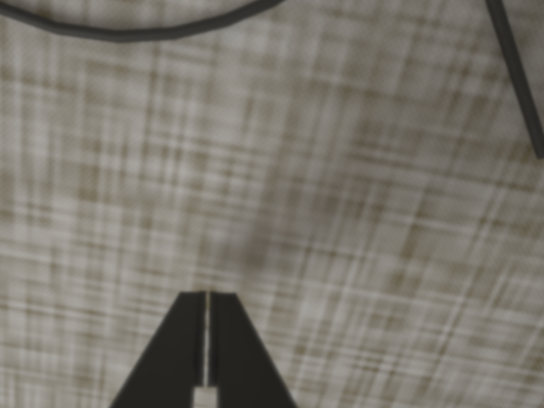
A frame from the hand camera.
Point [150, 333] — depth? Reply in plain English.
I'd estimate 0.135 metres.
Tell me if point [267, 171] is beyond 0.05 metres from the camera. (yes/no)
yes
For this image, determine the depth of point [183, 254]. Reply in plain English.
About 0.126 metres from the camera.
